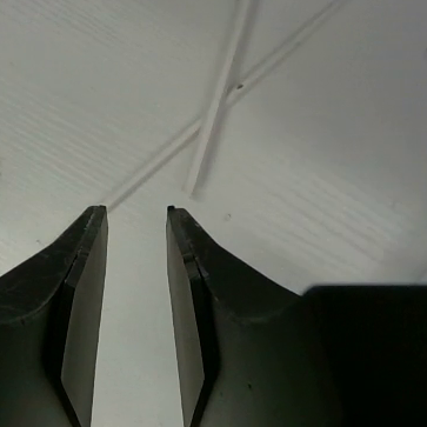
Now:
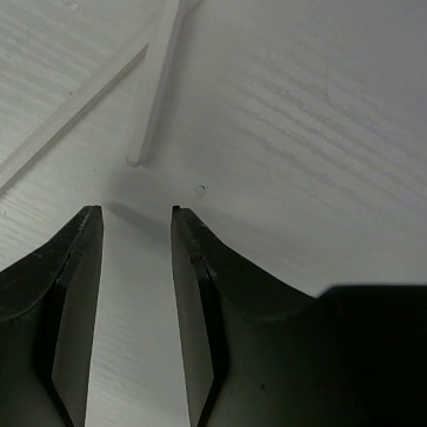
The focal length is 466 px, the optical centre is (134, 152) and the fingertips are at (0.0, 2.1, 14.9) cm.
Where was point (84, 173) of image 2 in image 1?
[156, 204]
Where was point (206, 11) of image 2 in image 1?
[233, 111]
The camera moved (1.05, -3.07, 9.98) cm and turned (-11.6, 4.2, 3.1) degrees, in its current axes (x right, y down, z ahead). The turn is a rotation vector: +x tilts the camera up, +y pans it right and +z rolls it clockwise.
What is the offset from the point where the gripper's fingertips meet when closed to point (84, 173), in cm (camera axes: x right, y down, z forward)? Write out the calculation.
Match in image 1: (156, 204)
Lens distortion: small
With the camera's turn undone = (156, 204) rotated by (11.6, -4.2, -3.1) degrees = (122, 109)
Disparity in y = 109 - 173 = -64 px
Pixels from centre = 109 - 152 = -43 px
Depth = (focal length * move down - pixels from centre * move ahead) / disparity = (466 * (-3.07) - (-43) * 9.98) / (-64) = (-1430.62 - (-429.14)) / (-64) = -1001.48 / (-64) = 15.6 cm
Right of the camera = (x - centre x) * depth / focal length = (84 - 134) * 15.6 / 466 = -1.7 cm
Down from the camera = (y - centre y) * depth / focal length = (173 - 152) * 15.6 / 466 = 0.7 cm
From the fingertips = (right, down, depth) - fingertips = (-1.7, 0.7, 15.6) - (0.0, 2.1, 14.9) = (-1.7, -1.4, 0.7) cm
Between the fingers? maybe
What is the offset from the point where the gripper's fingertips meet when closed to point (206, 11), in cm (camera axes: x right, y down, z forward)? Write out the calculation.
Match in image 1: (233, 111)
Lens distortion: small
With the camera's turn undone = (233, 111) rotated by (11.6, -4.2, -3.1) degrees = (196, 9)
Disparity in x = 196 - 206 = -10 px
Pixels from centre = 196 - 134 = 62 px
Depth = (focal length * move right - pixels from centre * move ahead) / disparity = (466 * 1.05 - 62 * 9.98) / (-10) = (489.3 - 618.76) / (-10) = -129.46 / (-10) = 12.9 cm
Right of the camera = (x - centre x) * depth / focal length = (206 - 134) * 12.9 / 466 = 2.0 cm
Down from the camera = (y - centre y) * depth / focal length = (11 - 152) * 12.9 / 466 = -3.9 cm
From the fingertips = (right, down, depth) - fingertips = (2.0, -3.9, 12.9) - (0.0, 2.1, 14.9) = (2.0, -6.0, -2.0) cm
Between the fingers? no
